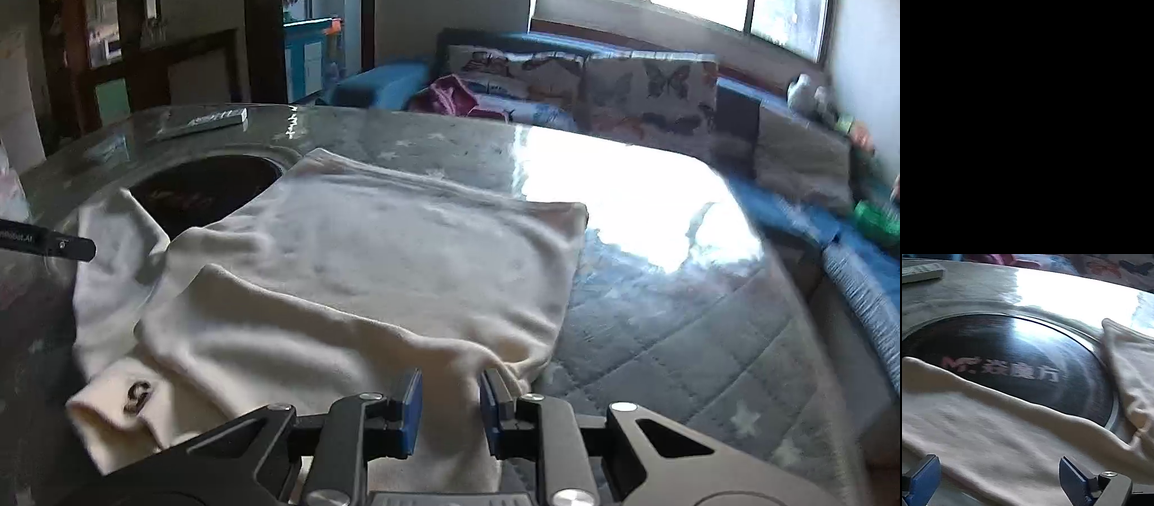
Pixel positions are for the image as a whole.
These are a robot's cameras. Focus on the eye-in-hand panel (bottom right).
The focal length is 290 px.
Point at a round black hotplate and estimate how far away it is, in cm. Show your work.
Location: (998, 358)
Endpoints: (910, 335), (1109, 383)
Apparent span = √((1109 − 910)² + (383 − 335)²) = 205 px
Physical span ≈ 20.9 cm
Distance = focal length × physical span / apparent span = 290 × 20.9 / 205 = 29.6 cm
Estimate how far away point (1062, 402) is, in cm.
24.3
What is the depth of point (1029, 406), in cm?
21.9
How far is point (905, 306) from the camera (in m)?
0.338
